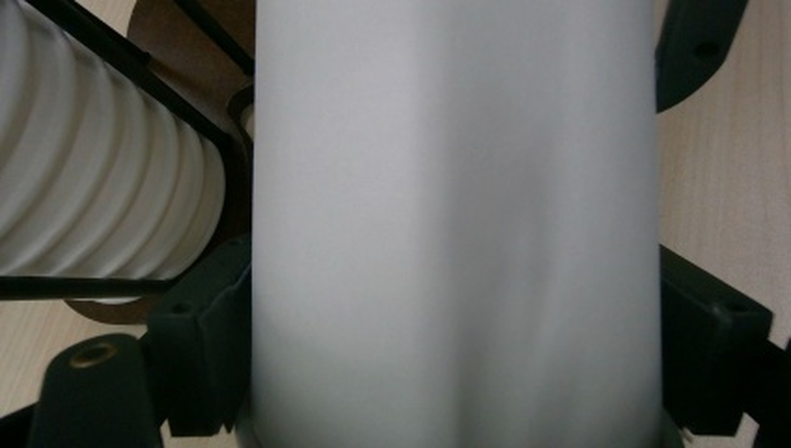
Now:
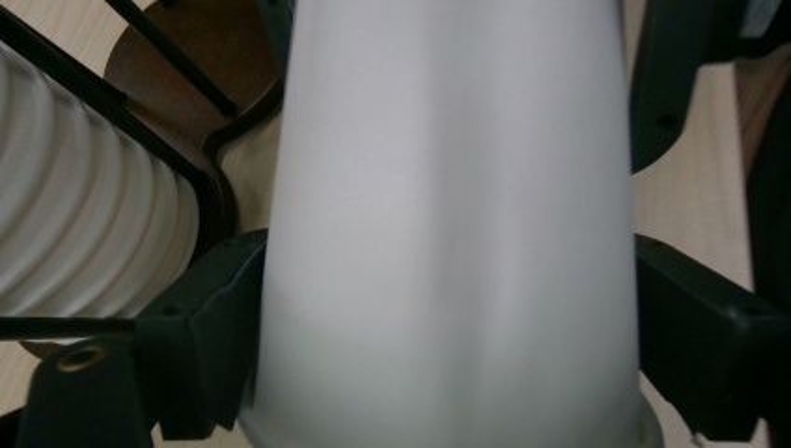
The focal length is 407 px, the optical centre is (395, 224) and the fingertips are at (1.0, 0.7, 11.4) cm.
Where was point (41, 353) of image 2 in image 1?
[84, 310]
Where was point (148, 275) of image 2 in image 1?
[176, 239]
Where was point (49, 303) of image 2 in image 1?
[85, 264]
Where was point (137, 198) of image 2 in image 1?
[163, 162]
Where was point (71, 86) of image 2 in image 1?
[92, 45]
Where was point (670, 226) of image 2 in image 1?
[722, 193]
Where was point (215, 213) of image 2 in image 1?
[240, 179]
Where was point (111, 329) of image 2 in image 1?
[144, 290]
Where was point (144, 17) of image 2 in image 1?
out of view
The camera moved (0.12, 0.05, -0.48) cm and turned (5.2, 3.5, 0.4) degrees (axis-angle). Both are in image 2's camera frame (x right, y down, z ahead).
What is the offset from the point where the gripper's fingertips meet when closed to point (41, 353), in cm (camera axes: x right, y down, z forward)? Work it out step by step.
Match in image 1: (84, 310)
Lens distortion: small
With the camera's turn undone = (84, 310) rotated by (-5.2, -3.5, -0.4) degrees = (35, 357)
Shift in x = 35 - 41 = -6 px, too small to triangulate
Estimated depth ≈ 16.5 cm
Right of the camera ≈ -14.5 cm
Down from the camera ≈ 5.3 cm
Offset = (right, down, depth) - fingertips = (-14.5, 5.3, 16.5) - (1.0, 0.7, 11.4) = (-15.5, 4.6, 5.1) cm
Would the fingertips close on that exact spot? no
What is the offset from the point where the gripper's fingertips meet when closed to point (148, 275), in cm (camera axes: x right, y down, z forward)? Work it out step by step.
Match in image 1: (176, 239)
Lens distortion: small
With the camera's turn undone = (176, 239) rotated by (-5.2, -3.5, -0.4) degrees = (141, 279)
Shift in x = 141 - 148 = -7 px, too small to triangulate
Estimated depth ≈ 15.0 cm
Right of the camera = (x - centre x) * depth / focal length = (148 - 395) * 15.0 / 407 = -9.1 cm
Down from the camera = (y - centre y) * depth / focal length = (275 - 224) * 15.0 / 407 = 1.9 cm
Offset = (right, down, depth) - fingertips = (-9.1, 1.9, 15.0) - (1.0, 0.7, 11.4) = (-10.1, 1.2, 3.6) cm
Would the fingertips close on that exact spot? no
